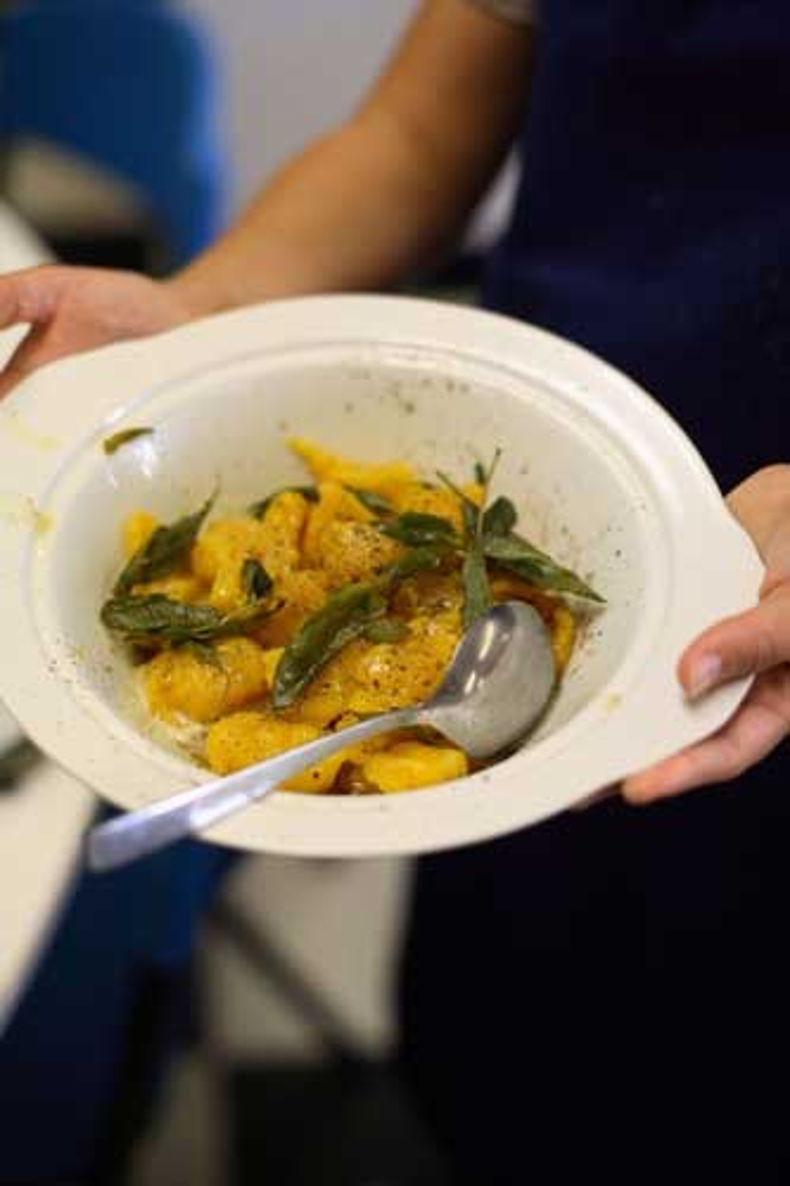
Depth to the green herb leaf at [176, 620], please. No need to be exact.
Somewhere near 0.81 meters.
So how far away from us is the spot at [406, 470] in this picture? No need to be exact.
The depth is 0.89 meters.
Is the metal spoon nearer the camera than the spot at [660, 857], or is it the reverse?
The metal spoon is in front.
the spoon handle further than 0.3 meters from cam
(yes/no)
Yes.
